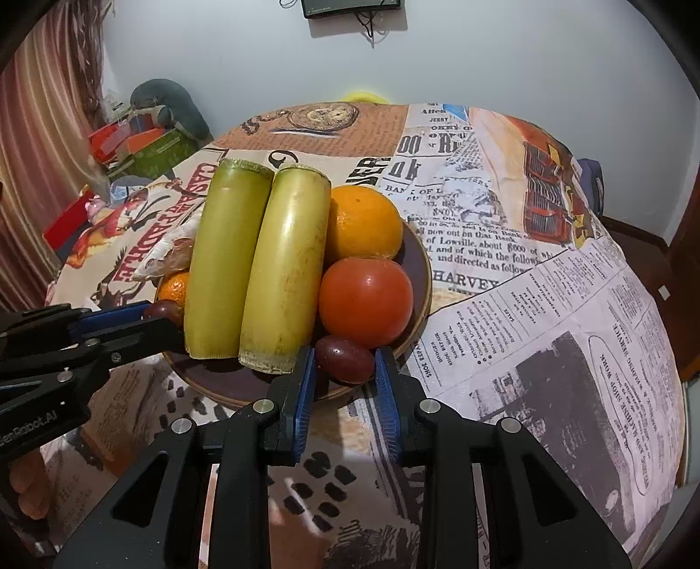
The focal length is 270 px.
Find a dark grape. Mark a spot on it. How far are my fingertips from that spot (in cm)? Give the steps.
Where the fingertips would meet: pixel (344, 364), depth ≈ 12.9 cm
Dark grape: pixel (344, 358), depth ≈ 11.6 cm
Ahead = object depth − fingertip depth = 11.6 − 12.9 = -1.3 cm
Right of the fingertips ≈ 0.0 cm
Down from the fingertips ≈ -0.7 cm
Total distance = √(ahead² + right² + down²) = √((-1.3)² + 0.0² + (-0.7)²) = 1.5 cm
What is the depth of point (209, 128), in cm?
121.8
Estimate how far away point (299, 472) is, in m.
0.107
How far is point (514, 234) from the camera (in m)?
0.191
